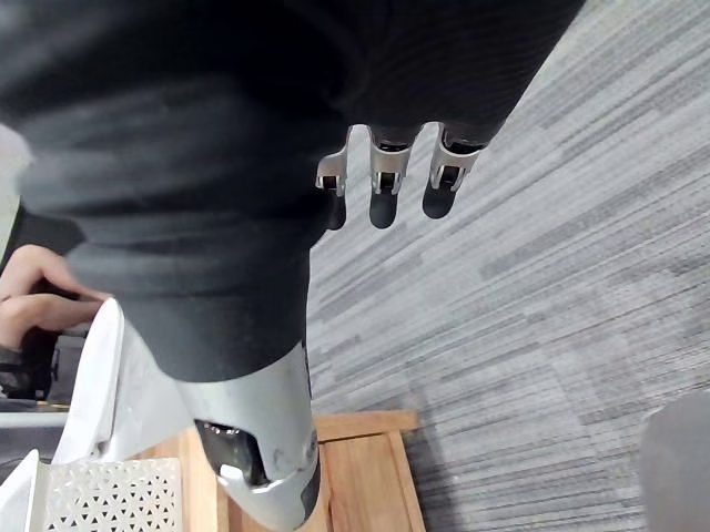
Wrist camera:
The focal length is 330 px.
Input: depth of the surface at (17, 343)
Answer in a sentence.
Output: The surface at (17, 343) appears at a camera distance of 1291 millimetres.
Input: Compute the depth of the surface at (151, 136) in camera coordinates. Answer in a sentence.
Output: The picture puts the surface at (151, 136) at a depth of 42 millimetres.
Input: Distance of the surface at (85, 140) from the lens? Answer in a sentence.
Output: Looking through the camera, the surface at (85, 140) is about 42 millimetres away.
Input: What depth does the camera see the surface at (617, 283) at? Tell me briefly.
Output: The surface at (617, 283) sits 495 millimetres from the camera.
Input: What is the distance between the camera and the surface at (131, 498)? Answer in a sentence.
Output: The distance between the lens and the surface at (131, 498) is 320 millimetres.
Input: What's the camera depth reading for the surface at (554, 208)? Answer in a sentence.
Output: The range from the camera to the surface at (554, 208) is 575 millimetres.
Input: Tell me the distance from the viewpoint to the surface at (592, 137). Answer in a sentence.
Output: Looking through the camera, the surface at (592, 137) is about 559 millimetres away.
